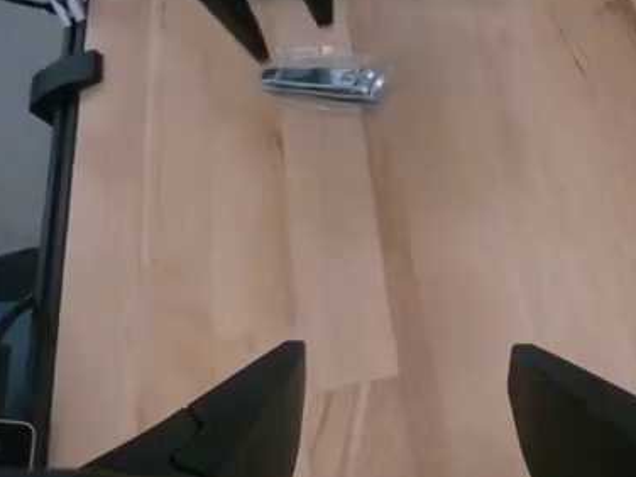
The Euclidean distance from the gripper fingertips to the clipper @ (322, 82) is 223 mm.
